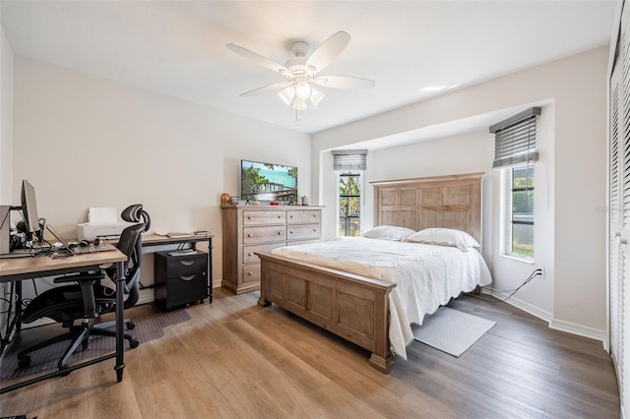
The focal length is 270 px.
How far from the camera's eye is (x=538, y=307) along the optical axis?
3021mm

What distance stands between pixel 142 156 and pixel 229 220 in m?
1.38

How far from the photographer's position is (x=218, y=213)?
413 cm

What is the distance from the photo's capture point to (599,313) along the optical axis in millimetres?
2459

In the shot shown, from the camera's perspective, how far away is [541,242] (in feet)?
9.99

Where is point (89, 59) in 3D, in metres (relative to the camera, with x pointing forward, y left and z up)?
(2.71, 2.29, 1.52)

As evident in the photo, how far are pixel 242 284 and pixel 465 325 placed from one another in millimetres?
2815

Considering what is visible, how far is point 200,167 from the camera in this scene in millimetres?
3922

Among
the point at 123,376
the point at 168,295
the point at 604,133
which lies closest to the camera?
the point at 123,376

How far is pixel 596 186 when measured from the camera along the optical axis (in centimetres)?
247

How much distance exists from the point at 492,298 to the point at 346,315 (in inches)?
97.4

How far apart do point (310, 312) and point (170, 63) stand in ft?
9.62

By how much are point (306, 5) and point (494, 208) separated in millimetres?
3474

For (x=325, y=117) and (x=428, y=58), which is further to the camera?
(x=325, y=117)

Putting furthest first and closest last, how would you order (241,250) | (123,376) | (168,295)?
(241,250)
(168,295)
(123,376)

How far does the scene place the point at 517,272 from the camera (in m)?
3.38

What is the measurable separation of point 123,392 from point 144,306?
69.7 inches

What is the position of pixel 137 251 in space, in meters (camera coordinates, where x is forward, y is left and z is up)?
(2.32, 1.54, -0.36)

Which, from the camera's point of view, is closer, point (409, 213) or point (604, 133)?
point (604, 133)

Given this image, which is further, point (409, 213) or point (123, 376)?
point (409, 213)

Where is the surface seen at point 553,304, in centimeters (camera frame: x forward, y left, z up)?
(271, -242, -96)

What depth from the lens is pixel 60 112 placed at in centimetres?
288

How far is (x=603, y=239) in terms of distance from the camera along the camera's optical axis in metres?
2.43
